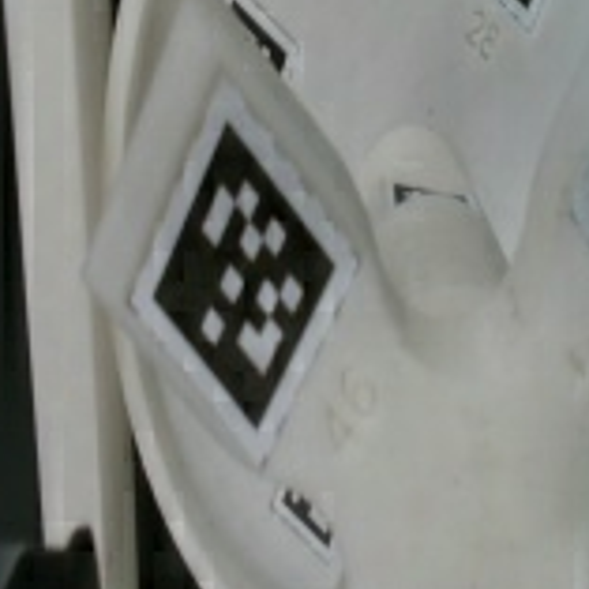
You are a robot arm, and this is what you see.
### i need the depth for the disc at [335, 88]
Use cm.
19.0 cm

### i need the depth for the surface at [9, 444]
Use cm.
22.9 cm

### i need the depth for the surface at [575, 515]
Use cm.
9.2 cm

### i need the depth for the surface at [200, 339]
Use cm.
9.1 cm

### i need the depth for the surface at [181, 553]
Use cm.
21.1 cm

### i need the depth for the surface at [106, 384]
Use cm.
19.7 cm

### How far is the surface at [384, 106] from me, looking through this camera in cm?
19.0 cm

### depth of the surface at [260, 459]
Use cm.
9.4 cm

